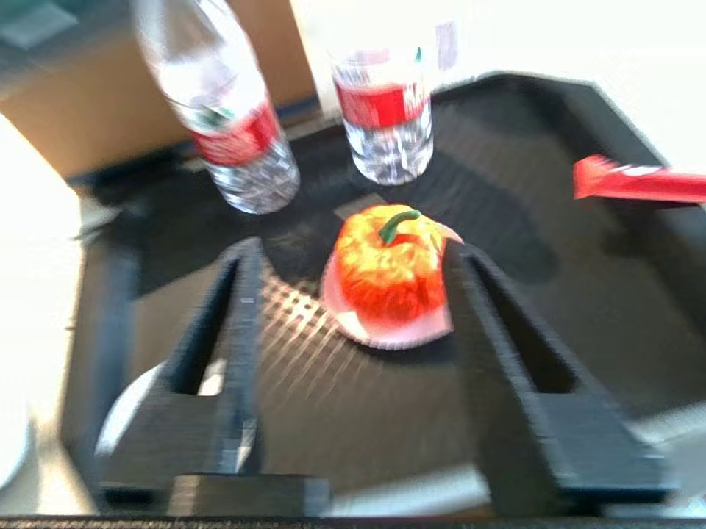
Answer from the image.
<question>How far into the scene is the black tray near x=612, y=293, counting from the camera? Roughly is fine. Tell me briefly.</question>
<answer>Measured from the camera, the black tray near x=612, y=293 is 325 mm away.</answer>
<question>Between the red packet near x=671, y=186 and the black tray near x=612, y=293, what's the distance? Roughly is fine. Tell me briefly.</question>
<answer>distance from the red packet near x=671, y=186 to the black tray near x=612, y=293 is roughly 74 mm</answer>
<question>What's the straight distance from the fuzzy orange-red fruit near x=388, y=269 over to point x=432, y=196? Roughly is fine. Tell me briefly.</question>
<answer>The real-world distance between the fuzzy orange-red fruit near x=388, y=269 and point x=432, y=196 is approximately 118 mm.</answer>
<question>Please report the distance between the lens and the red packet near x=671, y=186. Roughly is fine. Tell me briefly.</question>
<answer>The distance from the camera to the red packet near x=671, y=186 is 303 mm.</answer>
